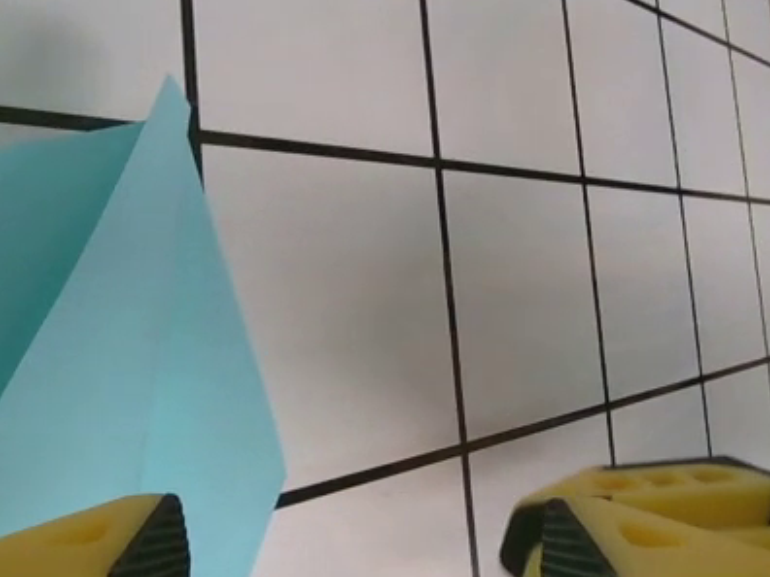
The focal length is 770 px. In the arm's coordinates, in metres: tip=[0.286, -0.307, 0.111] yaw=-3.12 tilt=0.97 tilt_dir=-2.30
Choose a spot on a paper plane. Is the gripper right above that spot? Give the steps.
Paper plane: at (67, 346)
Spot straight below the gripper: (25, 471)
Gap right in the picture ≈ 0.008 m
Gap up in the picture ≈ 0.028 m
Picture right, in the arm's axes = (cos(yaw), sin(yaw)) = (cos(-3.12), sin(-3.12)) = (-1.000, -0.022)
Picture up, in the arm's axes = (-sin(yaw), cos(yaw)) = (0.022, -1.000)
Move = gap right × picture right + gap up × picture up = 0.008 × (-1.000, -0.022) + 0.028 × (0.022, -1.000) = (-0.007, -0.028) m
Target = tip + move = (0.286, -0.307) + (-0.007, -0.028) = (0.279, -0.335) m
Distance to move = √((-0.007)² + (-0.028)²) = 0.029 m
Lined up (within 0.02 m)? 0.029 ≥ 0.02, so no
